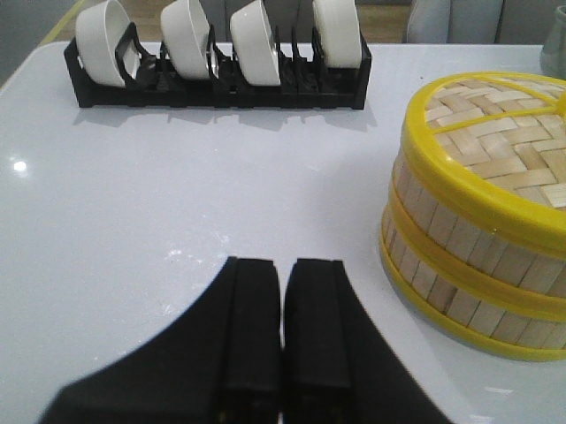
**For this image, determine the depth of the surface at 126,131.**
57 centimeters

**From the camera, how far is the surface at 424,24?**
87 centimeters

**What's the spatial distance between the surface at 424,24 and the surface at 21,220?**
78 centimeters

